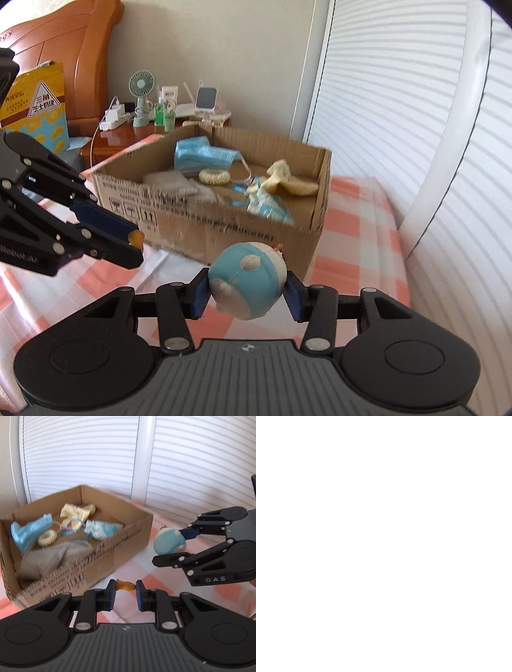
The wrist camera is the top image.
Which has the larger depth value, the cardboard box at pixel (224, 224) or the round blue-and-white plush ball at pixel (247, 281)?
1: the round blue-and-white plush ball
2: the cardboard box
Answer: 2
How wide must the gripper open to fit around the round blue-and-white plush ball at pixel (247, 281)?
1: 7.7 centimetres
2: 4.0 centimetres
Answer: 2
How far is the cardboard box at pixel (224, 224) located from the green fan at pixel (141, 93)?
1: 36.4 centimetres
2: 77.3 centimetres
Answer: 2
